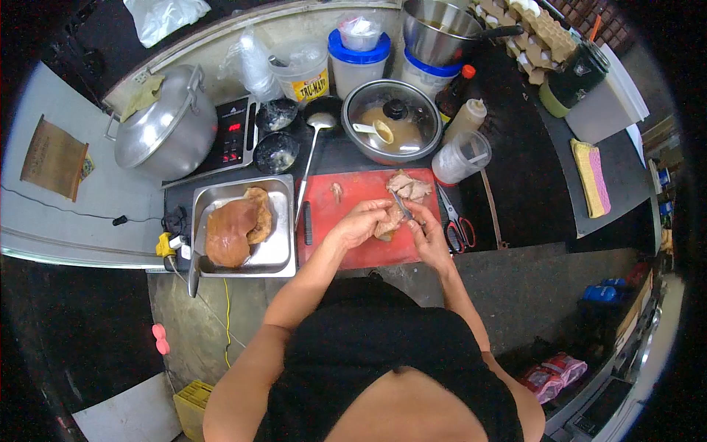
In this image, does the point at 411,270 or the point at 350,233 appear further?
the point at 411,270

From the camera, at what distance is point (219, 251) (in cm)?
51.2

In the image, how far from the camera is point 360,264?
1.894ft

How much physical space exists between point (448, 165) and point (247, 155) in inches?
21.77

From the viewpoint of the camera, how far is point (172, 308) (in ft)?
4.368

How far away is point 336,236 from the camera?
14.97 inches

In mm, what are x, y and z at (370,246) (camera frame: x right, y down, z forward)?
(66, 50, 605)

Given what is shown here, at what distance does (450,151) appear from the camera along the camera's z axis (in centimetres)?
47.8

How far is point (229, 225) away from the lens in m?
0.522

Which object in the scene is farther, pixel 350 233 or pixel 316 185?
pixel 316 185

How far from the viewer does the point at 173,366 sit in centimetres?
123.7

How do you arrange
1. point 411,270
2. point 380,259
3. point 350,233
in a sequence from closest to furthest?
point 350,233
point 380,259
point 411,270

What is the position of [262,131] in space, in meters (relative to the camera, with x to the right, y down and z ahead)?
(-0.265, -0.303, 0.632)

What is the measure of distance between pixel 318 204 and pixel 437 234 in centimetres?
33.9

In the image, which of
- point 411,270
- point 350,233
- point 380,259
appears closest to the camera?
point 350,233

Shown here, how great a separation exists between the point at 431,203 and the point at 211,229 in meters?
0.605

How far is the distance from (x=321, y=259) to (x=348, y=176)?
31.1 centimetres

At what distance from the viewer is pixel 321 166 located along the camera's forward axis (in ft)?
2.088

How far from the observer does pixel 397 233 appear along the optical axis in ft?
2.025

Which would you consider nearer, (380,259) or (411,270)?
(380,259)

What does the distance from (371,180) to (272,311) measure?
1.411 feet

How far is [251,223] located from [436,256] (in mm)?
441

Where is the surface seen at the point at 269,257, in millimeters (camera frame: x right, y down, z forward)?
(-210, 83, 591)
